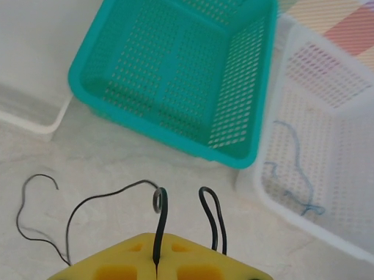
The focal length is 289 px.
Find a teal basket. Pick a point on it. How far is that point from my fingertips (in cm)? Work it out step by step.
Where the fingertips would meet: at (157, 249), depth ≈ 9.3 cm
Teal basket: at (166, 135), depth ≈ 34.5 cm
Ahead = object depth - fingertip depth = 34.5 - 9.3 = 25.2 cm
Right of the fingertips ≈ 1.3 cm
Down from the fingertips ≈ -4.0 cm
Total distance = √(ahead² + right² + down²) = √(25.2² + 1.3² + (-4.0)²) = 25.5 cm
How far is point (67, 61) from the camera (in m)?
0.44
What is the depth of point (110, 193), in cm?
40.6
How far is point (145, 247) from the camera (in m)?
0.08
